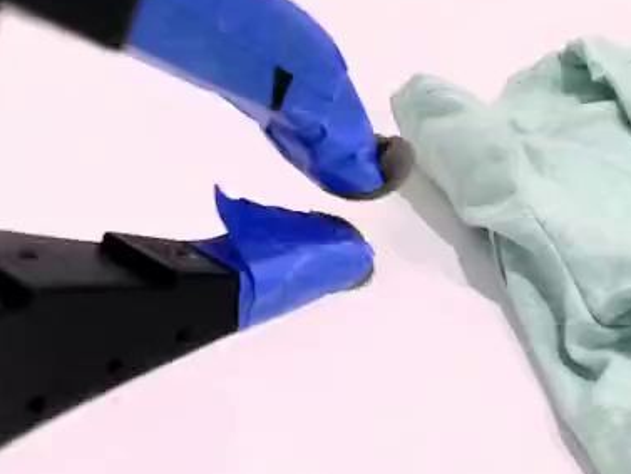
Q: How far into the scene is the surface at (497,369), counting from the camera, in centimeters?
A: Approx. 16.7 centimeters.
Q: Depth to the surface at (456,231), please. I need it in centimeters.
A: Approx. 22.8 centimeters.
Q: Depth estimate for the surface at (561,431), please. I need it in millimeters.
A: Approx. 147 millimeters.
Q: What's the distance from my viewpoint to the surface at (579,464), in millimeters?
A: Approx. 139 millimeters.
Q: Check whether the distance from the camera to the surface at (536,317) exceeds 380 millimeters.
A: No.
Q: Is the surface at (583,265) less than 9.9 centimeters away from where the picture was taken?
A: No.
